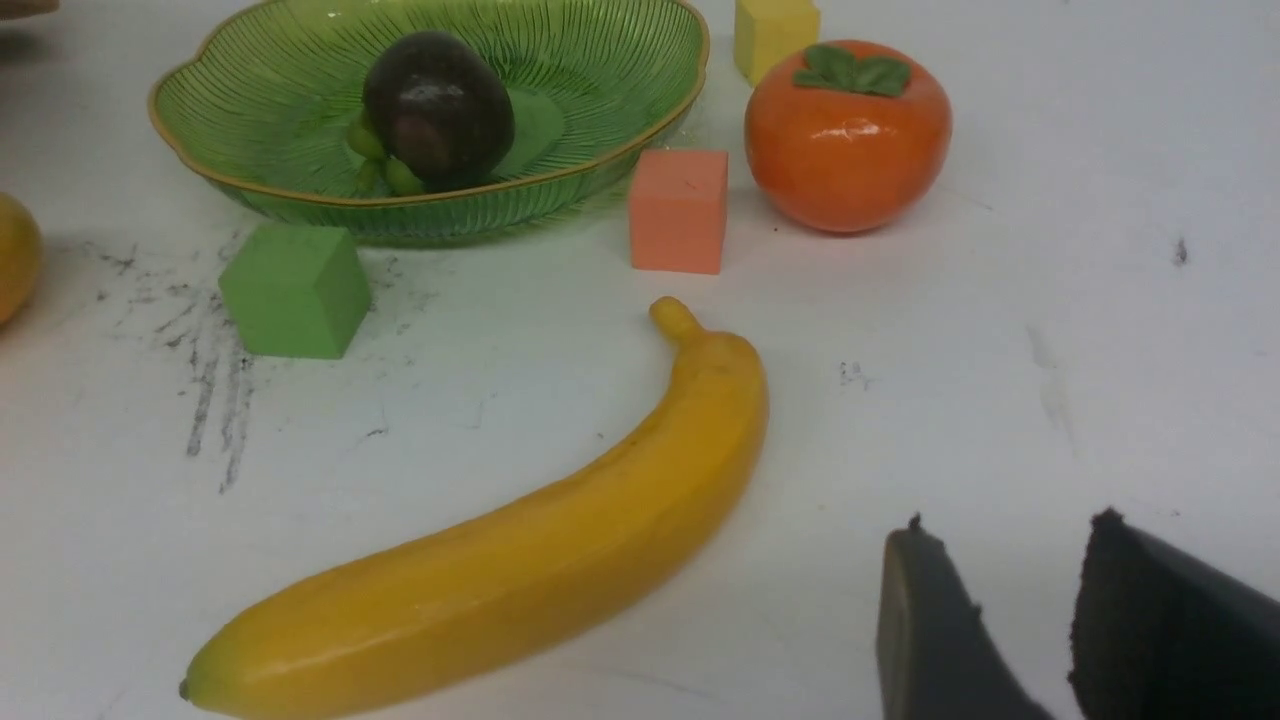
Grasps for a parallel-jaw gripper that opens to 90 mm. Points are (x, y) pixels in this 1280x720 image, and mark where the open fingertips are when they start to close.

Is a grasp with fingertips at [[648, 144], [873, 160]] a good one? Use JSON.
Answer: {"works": false, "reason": "finger_hits_object"}

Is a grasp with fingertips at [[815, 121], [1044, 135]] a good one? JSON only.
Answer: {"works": false, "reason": "finger_hits_object"}

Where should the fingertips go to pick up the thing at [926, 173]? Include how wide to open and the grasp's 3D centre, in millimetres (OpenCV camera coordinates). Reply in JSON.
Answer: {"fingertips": [[728, 141], [960, 146]], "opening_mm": 90, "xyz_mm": [72, -91, 357]}

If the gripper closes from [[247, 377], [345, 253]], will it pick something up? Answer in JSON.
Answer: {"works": false, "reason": "blocked"}

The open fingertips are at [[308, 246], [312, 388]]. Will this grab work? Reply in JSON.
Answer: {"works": false, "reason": "blocked"}

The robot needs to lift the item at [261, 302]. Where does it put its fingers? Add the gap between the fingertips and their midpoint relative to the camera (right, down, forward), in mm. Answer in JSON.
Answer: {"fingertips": [[214, 303], [404, 320]], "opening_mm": 75, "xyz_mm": [-129, -24, 335]}

